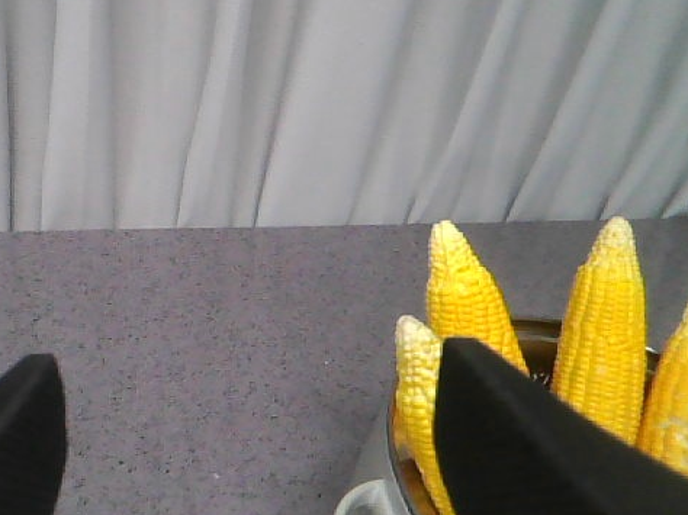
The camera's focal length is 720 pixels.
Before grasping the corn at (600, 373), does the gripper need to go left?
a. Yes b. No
b
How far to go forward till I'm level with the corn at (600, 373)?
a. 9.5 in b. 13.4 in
a
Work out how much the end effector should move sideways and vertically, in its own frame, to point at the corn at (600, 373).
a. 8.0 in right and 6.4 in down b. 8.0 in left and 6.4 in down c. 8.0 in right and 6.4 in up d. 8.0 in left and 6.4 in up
a
